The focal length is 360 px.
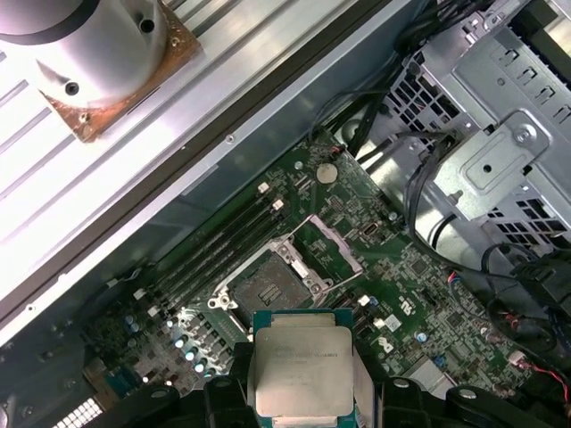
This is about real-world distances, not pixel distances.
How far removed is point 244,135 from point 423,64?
16.0cm

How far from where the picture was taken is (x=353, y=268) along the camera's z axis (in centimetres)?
33.0

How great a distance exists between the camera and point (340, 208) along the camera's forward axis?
13.18 inches

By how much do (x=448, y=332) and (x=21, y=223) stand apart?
1.422 ft

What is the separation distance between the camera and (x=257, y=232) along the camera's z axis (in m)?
0.332

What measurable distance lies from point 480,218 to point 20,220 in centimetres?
46.2

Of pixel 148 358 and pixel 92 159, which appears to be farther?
pixel 92 159

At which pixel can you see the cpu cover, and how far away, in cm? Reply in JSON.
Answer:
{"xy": [337, 241], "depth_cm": 33.2}

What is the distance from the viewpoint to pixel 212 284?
0.331m

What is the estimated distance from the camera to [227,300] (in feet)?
1.067

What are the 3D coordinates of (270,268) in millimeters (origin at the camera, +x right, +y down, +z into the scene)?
(-12, 47, 329)

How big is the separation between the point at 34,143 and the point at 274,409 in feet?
1.204

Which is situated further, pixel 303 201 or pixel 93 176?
pixel 93 176

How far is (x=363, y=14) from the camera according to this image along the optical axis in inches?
7.46

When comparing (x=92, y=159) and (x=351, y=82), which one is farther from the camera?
(x=92, y=159)

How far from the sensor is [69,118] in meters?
0.355

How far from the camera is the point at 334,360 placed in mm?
153

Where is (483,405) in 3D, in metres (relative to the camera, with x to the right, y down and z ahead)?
(0.056, 0.053, 0.098)
